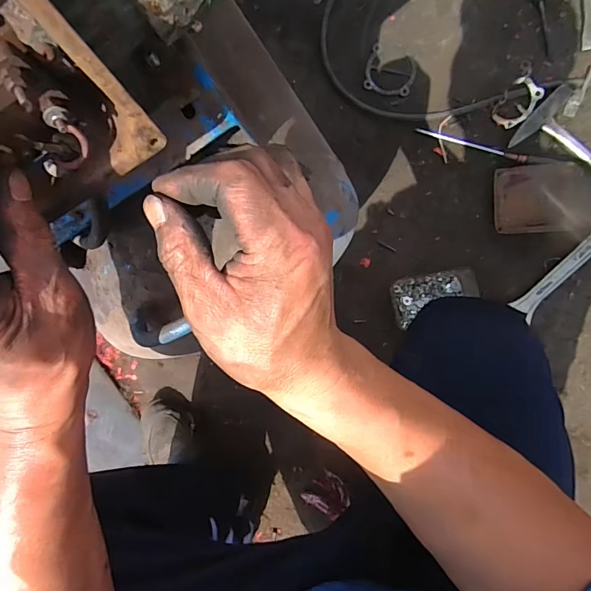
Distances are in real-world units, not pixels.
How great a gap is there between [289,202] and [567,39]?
775 millimetres

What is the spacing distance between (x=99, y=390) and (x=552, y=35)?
0.979 m

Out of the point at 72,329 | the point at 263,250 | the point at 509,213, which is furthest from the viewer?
the point at 509,213

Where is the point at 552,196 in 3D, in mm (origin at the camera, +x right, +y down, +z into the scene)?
(405, -157, 660)

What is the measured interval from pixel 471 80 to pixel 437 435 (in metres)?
0.679

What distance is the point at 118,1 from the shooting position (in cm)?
19.0

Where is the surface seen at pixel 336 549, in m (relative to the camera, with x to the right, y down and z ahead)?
(0.038, 0.235, 0.387)

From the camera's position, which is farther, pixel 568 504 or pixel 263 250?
pixel 568 504

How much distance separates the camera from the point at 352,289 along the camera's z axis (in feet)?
2.331

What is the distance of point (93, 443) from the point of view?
73.8cm

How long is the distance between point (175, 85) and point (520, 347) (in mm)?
625

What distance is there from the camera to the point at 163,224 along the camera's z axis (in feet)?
0.627

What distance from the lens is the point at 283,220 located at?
0.176 meters

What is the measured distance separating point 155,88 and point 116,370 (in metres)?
0.599

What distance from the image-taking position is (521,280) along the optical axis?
0.674m

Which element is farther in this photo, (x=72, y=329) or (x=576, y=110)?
(x=576, y=110)

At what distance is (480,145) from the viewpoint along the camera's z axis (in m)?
0.695

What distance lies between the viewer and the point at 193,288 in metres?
0.188

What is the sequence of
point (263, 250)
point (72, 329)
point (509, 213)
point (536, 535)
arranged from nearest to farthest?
point (263, 250)
point (72, 329)
point (536, 535)
point (509, 213)

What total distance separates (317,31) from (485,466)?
759 mm

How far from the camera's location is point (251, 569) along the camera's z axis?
0.382 metres

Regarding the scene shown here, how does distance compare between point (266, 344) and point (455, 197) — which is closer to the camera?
point (266, 344)

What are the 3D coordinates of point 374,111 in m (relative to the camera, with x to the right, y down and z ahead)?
(0.137, -0.317, 0.722)
